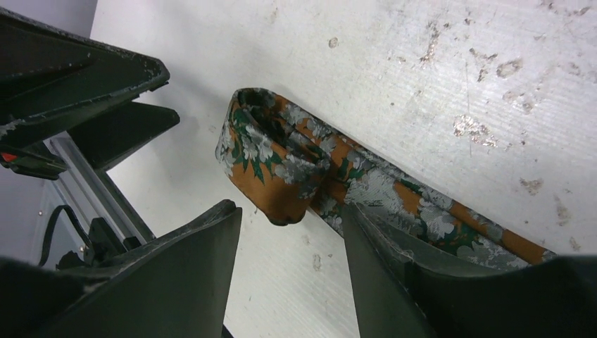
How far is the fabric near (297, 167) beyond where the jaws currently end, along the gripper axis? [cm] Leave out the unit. 2.5
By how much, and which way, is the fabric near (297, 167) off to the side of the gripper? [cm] right 0.4
